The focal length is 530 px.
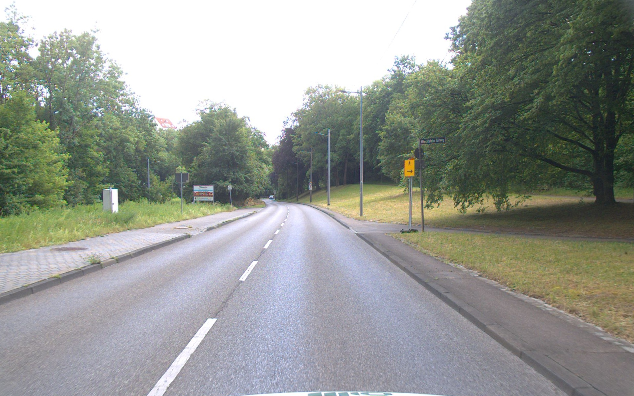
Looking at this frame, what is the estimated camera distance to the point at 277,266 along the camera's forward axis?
39.6ft

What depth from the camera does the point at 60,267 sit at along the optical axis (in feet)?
36.6

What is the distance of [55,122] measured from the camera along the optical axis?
52.5 m

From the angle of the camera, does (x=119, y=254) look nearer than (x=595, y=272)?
No

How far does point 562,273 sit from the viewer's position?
335 inches

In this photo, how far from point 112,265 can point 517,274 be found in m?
8.75

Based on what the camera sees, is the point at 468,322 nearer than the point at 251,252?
Yes

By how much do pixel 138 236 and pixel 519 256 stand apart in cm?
1395

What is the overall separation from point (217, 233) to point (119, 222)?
4.26m

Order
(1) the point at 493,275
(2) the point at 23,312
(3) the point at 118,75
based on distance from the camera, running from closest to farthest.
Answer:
1. (2) the point at 23,312
2. (1) the point at 493,275
3. (3) the point at 118,75

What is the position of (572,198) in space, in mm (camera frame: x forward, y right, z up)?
(31049, 14577, -225)

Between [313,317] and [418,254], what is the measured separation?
675 cm

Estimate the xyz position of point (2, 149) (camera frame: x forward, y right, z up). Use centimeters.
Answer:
(3681, -2205, 295)

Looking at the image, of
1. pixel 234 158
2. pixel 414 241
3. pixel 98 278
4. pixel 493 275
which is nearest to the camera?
pixel 493 275

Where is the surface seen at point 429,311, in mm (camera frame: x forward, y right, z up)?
(7168, 1447, -1499)

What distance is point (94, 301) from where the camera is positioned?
26.7 feet

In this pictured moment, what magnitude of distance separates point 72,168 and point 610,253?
55.0 metres

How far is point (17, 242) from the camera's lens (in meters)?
14.7

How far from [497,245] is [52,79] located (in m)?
51.9

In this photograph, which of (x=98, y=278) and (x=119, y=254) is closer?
(x=98, y=278)

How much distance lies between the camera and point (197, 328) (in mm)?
6314

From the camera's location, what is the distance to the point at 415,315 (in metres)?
6.98

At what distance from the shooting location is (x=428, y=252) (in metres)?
13.4
